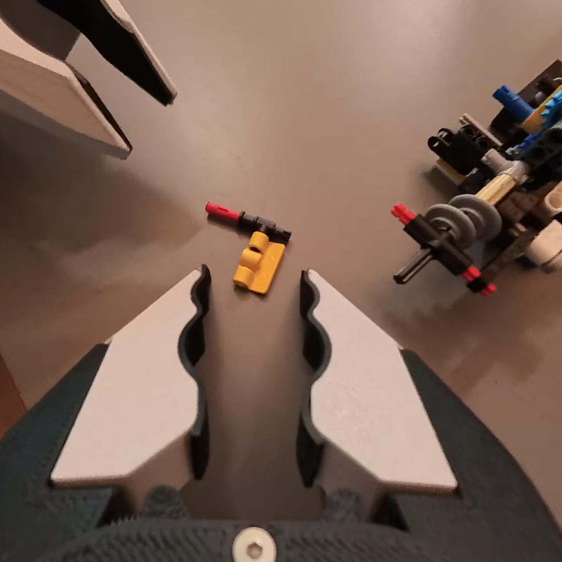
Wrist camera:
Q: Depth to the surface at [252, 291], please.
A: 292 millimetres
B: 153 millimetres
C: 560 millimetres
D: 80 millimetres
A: B
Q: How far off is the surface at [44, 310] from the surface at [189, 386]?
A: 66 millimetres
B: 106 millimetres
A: B
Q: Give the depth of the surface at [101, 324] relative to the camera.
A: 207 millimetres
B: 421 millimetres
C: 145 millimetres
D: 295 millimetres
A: C
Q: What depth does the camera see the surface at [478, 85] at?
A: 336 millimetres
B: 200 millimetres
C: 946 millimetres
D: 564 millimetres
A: B
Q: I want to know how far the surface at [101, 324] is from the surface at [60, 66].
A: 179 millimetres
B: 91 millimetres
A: B
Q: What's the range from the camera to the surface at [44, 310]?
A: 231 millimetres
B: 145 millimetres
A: B
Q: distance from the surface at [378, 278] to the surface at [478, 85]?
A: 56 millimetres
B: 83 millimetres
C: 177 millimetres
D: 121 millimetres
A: D
